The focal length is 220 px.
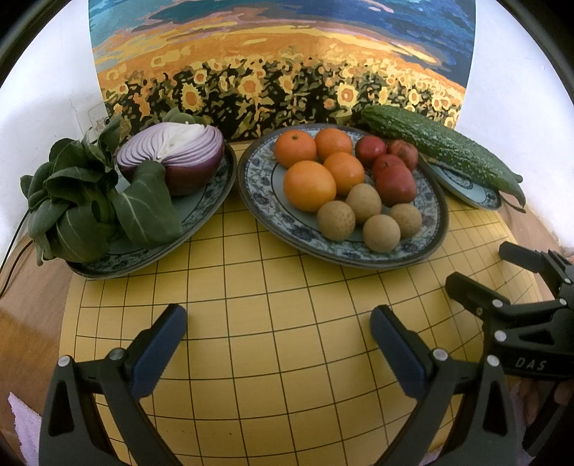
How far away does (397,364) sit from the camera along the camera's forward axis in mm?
69

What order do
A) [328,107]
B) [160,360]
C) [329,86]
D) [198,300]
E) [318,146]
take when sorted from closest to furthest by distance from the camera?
[160,360]
[198,300]
[318,146]
[329,86]
[328,107]

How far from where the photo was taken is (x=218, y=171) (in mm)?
166

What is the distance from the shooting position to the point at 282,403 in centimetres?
8.6

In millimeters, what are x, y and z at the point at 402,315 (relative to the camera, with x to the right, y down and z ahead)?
(74, 43, 111)

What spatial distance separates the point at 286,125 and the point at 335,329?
0.709 ft

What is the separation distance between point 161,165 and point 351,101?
0.708 ft

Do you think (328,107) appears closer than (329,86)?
No

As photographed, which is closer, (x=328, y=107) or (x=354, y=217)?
(x=354, y=217)

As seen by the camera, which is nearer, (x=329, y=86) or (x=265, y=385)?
(x=265, y=385)

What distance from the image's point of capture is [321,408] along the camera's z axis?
0.084m

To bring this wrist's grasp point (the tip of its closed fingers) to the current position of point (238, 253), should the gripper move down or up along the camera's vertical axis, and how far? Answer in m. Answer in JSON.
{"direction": "up", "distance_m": 0.028}

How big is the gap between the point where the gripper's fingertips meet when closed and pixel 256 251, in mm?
34

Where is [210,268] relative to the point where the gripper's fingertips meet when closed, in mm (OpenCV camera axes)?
(-41, -20, 1)

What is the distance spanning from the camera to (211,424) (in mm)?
78

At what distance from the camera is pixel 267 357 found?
0.101 meters

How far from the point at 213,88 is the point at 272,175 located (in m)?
0.119

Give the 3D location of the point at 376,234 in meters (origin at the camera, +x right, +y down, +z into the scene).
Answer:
(0.057, -0.005, 0.117)

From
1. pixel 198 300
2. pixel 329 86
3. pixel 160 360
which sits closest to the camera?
pixel 160 360

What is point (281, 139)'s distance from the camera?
6.39 inches

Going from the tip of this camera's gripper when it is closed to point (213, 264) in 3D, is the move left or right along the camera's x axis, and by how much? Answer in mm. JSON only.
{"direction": "left", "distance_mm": 39}

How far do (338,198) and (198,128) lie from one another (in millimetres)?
119

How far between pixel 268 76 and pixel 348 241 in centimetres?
18.1

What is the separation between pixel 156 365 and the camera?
6.6cm

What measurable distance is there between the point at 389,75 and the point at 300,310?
27.2cm

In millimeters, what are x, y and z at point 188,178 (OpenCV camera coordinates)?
(-58, -43, 133)

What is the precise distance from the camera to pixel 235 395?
88 millimetres
